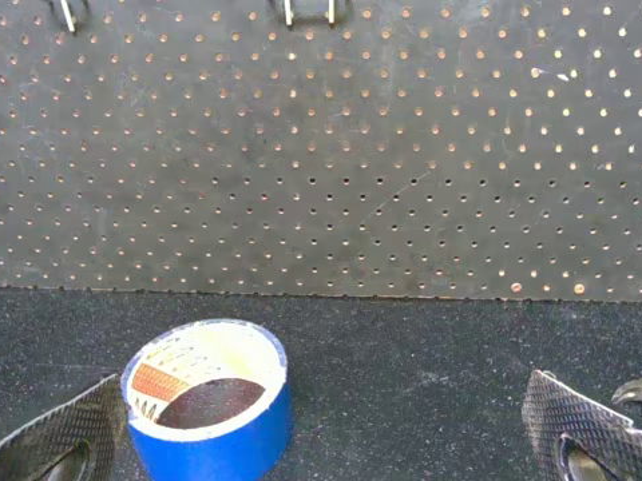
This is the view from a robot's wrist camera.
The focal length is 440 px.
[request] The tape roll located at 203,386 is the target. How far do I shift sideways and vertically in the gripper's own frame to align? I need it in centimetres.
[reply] Go 8.5 centimetres to the left and 15.2 centimetres down.
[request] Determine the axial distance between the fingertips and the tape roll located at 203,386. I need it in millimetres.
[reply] About 141 millimetres along the axis.
